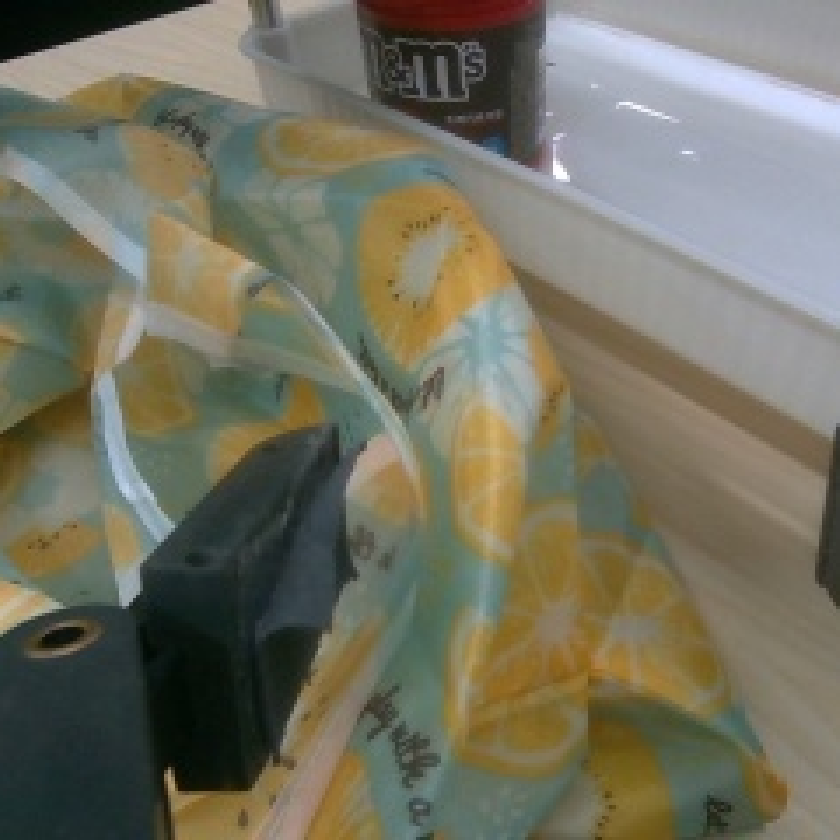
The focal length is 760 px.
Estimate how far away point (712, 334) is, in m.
0.20
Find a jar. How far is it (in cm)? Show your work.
Location: (456, 68)
Edges: (369, 84), (544, 84)
Span in pixels = 544 - 369 = 175 px
True span ≈ 6.1 cm
Depth = focal length * true span / span in pixels = 760 * 6.1 / 175 = 26.5 cm
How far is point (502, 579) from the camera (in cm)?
11.8
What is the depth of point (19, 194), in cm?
21.5
